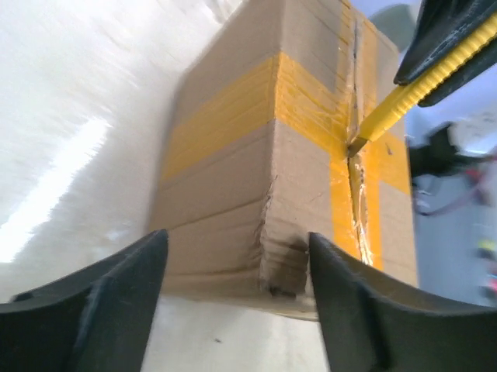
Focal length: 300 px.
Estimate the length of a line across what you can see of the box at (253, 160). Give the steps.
True size ≈ 21.3 cm
Edges: (163, 167), (405, 150)
Size in pixels = √((405 - 163)² + (167 - 150)²) = 243 px
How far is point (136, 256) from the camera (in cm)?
10.7
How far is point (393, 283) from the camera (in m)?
0.09
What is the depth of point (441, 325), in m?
0.05
